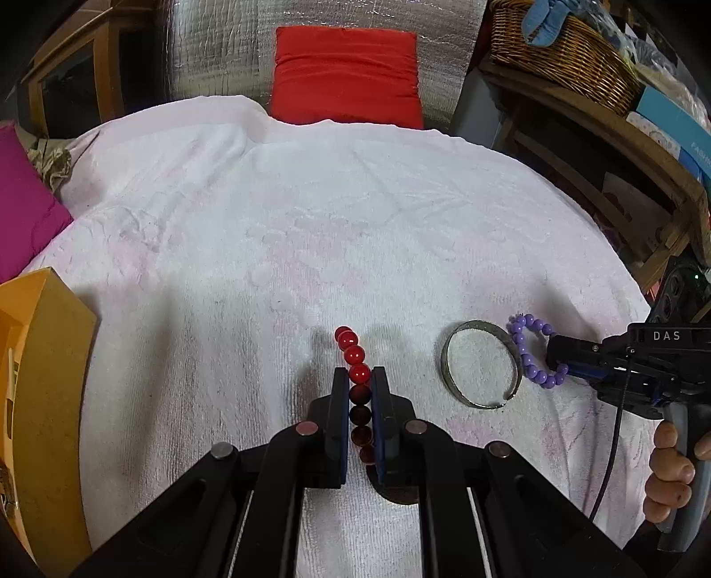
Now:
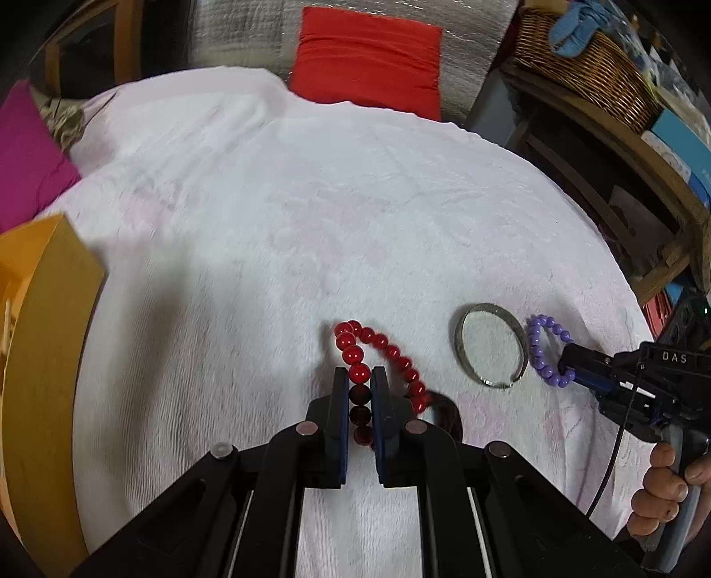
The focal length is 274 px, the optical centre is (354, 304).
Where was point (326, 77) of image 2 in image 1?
[305, 96]
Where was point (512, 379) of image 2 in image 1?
[505, 397]
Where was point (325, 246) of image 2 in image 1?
[302, 278]
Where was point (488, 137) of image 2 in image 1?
[473, 140]
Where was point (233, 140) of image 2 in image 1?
[214, 173]
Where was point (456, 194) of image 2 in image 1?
[439, 206]
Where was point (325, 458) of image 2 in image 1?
on the gripper
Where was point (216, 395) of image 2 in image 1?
[206, 433]
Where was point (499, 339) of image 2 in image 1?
[489, 357]
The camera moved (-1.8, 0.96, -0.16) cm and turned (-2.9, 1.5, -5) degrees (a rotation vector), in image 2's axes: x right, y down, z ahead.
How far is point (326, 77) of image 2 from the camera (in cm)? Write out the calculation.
Same point in image 1: (305, 96)
Lens distortion: too large to triangulate
Depth ≈ 47.9 cm
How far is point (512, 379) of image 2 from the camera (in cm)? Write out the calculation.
Same point in image 1: (505, 397)
Lens distortion: too large to triangulate
Depth ≈ 15.7 cm
